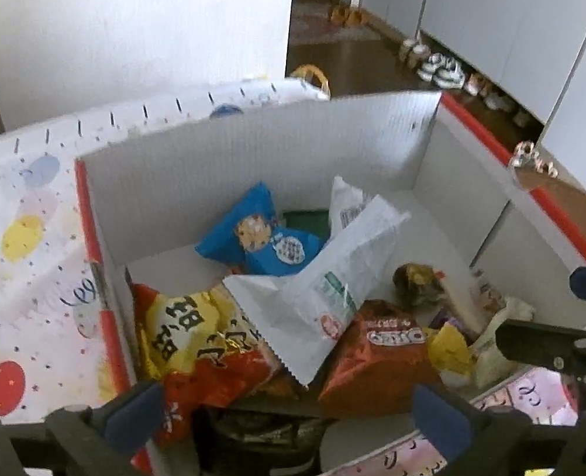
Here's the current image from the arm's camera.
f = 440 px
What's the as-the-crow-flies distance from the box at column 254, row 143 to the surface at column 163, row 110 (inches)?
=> 8.4 inches.
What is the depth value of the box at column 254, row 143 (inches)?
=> 11.5 inches.
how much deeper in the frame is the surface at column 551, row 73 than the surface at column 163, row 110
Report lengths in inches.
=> 43.2 inches.
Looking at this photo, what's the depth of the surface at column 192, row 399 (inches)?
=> 8.0 inches.
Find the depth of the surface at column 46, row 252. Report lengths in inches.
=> 12.4 inches.
